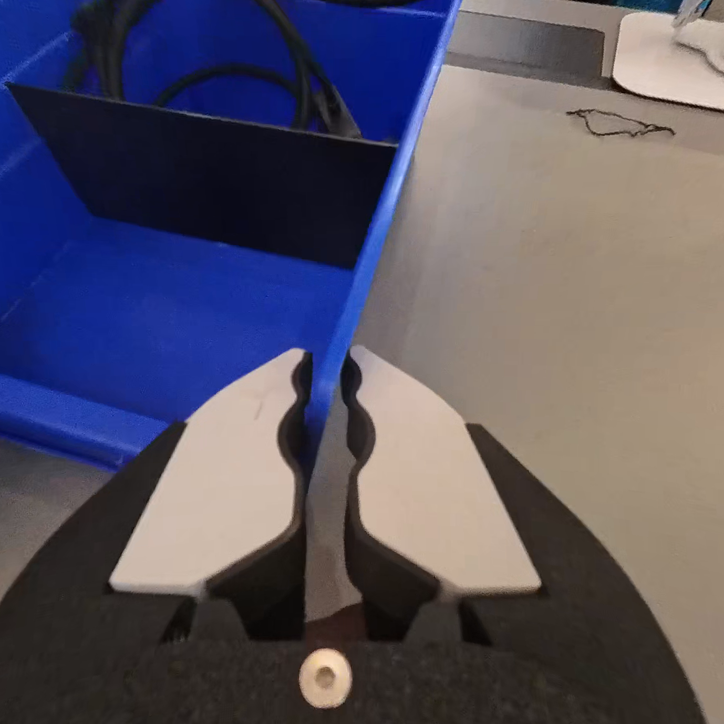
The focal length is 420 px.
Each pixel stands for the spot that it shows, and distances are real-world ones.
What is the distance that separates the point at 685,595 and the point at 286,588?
0.175 meters

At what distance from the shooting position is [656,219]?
0.967ft

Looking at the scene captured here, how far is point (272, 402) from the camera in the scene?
98 mm

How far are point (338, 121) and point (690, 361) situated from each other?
0.776 feet

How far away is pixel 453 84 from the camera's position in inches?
15.03

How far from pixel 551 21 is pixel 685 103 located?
17.0 cm

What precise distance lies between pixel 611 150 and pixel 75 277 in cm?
37.6

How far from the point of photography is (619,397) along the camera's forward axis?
0.217 meters

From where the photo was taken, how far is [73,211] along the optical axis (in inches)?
9.72

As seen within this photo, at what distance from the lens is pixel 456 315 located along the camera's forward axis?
24.0cm

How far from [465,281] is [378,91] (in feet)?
0.456

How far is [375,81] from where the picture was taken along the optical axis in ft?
0.918

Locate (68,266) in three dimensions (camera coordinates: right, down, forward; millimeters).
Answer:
(-173, -55, 238)

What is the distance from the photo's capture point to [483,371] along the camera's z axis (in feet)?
0.724

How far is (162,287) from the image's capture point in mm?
234

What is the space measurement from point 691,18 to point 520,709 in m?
0.558

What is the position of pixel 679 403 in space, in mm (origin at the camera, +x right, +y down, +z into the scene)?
(153, 21, 217)

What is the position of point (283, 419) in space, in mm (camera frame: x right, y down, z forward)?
(-18, 13, 94)
